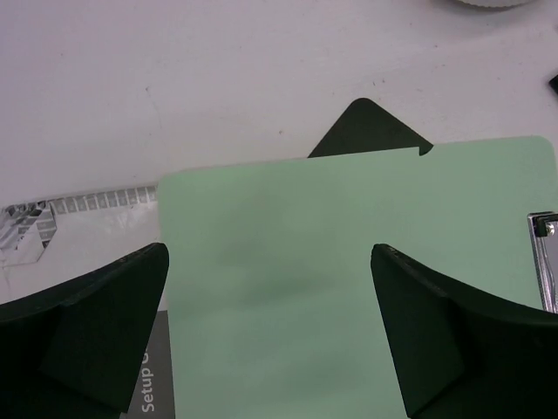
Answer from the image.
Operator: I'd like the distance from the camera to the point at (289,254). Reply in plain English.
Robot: In camera coordinates, the point at (289,254) has a depth of 0.257 m.
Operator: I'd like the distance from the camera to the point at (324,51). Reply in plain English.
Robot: In camera coordinates, the point at (324,51) has a depth of 0.284 m.
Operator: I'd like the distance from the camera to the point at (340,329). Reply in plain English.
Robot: In camera coordinates, the point at (340,329) has a depth of 0.251 m.
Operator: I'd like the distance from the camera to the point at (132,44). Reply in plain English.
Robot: In camera coordinates, the point at (132,44) has a depth of 0.300 m.
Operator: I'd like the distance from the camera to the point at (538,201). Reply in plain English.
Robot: In camera coordinates, the point at (538,201) has a depth of 0.255 m.
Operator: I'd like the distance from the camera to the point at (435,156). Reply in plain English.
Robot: In camera coordinates, the point at (435,156) has a depth of 0.259 m.
